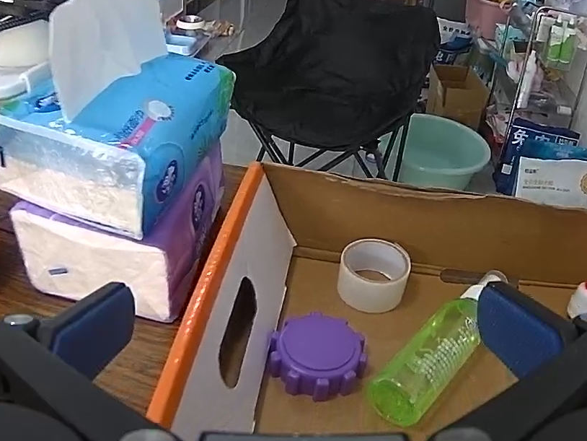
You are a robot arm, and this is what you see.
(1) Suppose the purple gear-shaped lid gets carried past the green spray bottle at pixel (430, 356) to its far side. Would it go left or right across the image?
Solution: right
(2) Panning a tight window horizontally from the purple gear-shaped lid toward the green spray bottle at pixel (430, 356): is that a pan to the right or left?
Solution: right
